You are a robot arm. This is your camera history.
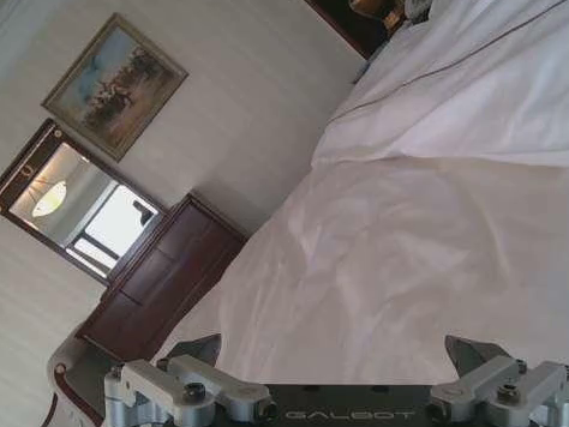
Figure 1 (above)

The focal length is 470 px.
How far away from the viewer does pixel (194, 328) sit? 127.9 cm
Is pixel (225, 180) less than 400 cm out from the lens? yes
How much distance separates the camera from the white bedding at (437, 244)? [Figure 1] 52.4 cm
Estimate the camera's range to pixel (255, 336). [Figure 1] 82.7 cm
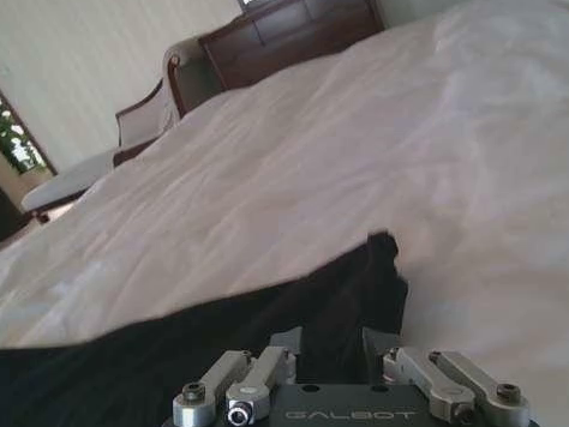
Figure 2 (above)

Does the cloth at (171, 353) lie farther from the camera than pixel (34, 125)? no
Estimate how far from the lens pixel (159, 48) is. 371.4 cm
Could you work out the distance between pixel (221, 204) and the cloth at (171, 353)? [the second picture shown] 29.5 cm
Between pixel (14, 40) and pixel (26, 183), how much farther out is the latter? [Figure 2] 117.9 cm
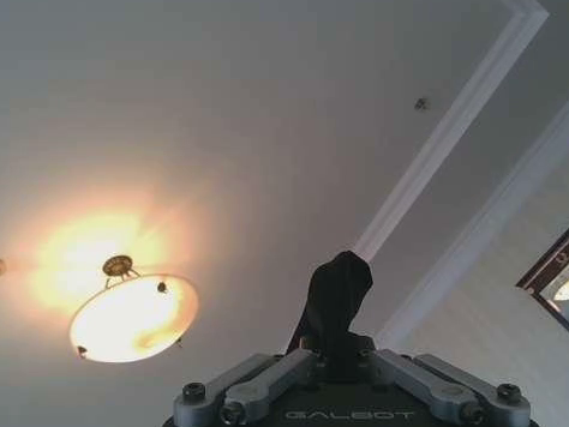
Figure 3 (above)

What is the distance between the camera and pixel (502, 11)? 247.9 cm
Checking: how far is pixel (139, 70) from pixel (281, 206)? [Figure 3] 110.5 cm
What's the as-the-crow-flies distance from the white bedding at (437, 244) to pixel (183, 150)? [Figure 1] 303.3 cm
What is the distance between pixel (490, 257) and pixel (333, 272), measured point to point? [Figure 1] 32.3 cm
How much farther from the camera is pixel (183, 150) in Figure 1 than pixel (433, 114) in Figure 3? 64.4 cm
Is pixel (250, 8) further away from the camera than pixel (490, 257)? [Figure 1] yes
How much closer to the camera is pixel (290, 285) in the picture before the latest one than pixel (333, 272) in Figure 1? 34.9 cm
